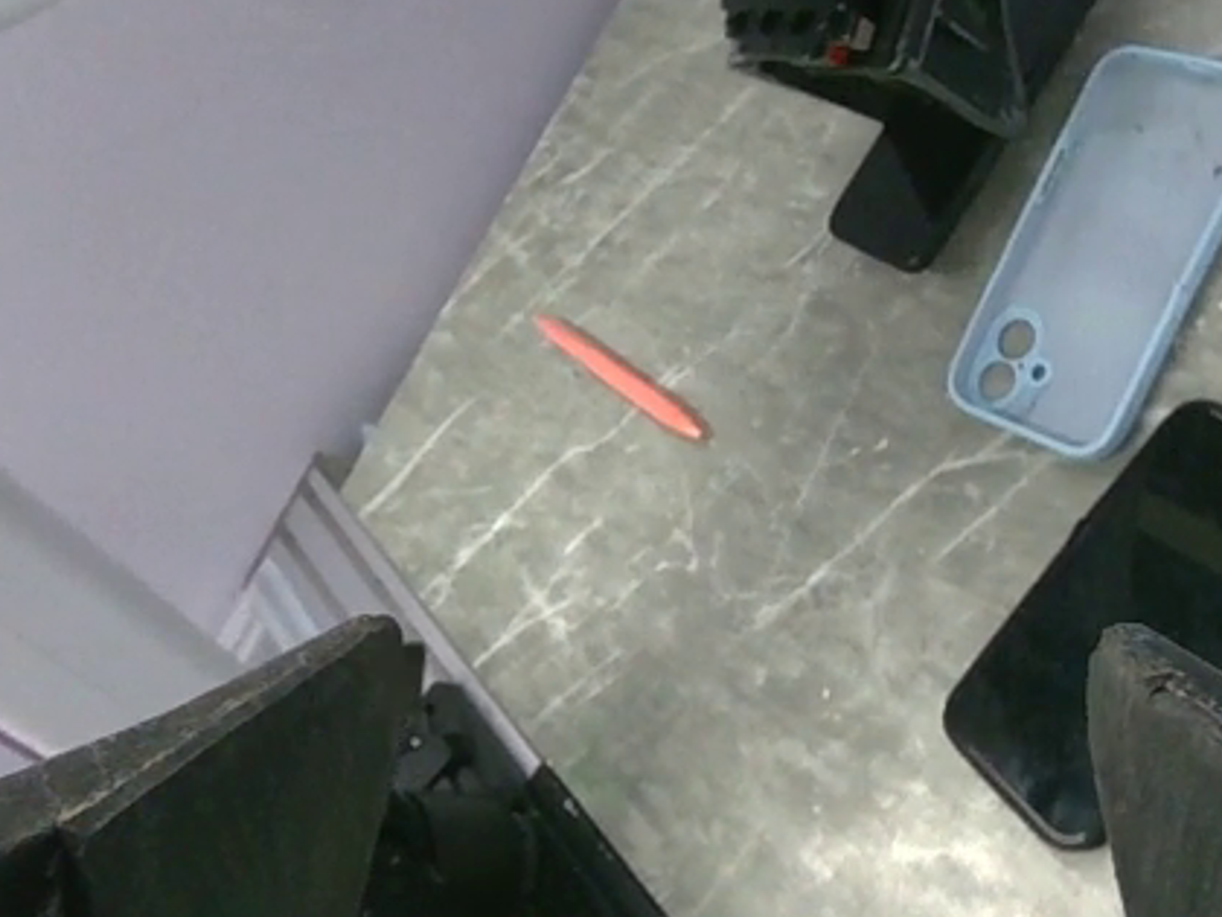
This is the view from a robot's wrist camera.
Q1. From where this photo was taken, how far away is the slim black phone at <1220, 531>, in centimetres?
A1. approximately 41.3 centimetres

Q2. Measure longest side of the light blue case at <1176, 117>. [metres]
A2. approximately 0.155 metres

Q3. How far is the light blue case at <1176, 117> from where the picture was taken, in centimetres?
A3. approximately 46.9 centimetres

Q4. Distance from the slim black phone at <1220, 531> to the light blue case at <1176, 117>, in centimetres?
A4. approximately 16.2 centimetres

